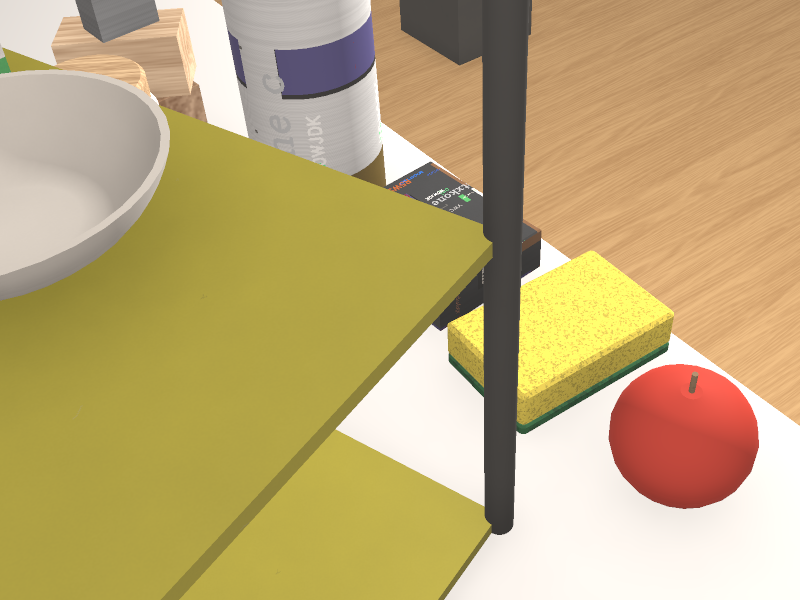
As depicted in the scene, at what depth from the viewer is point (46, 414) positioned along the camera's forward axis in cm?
26.7

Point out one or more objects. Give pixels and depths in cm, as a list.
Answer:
- sponge (569, 337): 46.2 cm

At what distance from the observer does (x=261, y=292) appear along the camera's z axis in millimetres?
298

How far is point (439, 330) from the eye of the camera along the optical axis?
1.667 ft

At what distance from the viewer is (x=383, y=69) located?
2.463 m

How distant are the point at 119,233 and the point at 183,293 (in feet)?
0.086

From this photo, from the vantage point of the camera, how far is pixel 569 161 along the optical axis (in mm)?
2128

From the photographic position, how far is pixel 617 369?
46.9 centimetres

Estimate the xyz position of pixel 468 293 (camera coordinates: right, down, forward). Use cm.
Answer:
(3.5, -0.3, 50.7)

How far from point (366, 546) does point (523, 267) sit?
188 mm

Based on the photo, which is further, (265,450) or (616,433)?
(616,433)

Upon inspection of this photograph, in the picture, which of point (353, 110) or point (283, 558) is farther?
point (353, 110)

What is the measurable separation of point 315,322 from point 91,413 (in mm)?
67

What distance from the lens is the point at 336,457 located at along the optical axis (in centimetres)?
44.5

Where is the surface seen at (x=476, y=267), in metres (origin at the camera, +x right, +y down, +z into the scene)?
(0.024, -0.010, 0.305)

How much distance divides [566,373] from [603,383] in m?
0.032

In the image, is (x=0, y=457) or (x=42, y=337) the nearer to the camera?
(x=0, y=457)

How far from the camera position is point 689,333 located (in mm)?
1730
